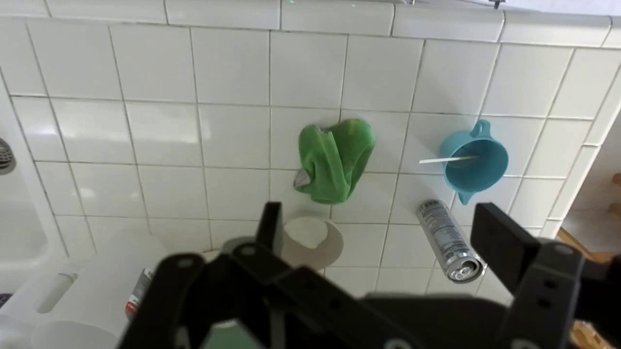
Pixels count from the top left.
1. Going by depth from the camera, is the beige bowl located at [318, 249] the nearer one relative to the upright silver can located at [449, 239]?
Nope
2. Give me the difference in range between pixel [315, 207] and pixel [507, 20], the first being farther.
151mm
3. What's the camera depth reading for the crumpled green cloth located at [334, 163]?
567mm
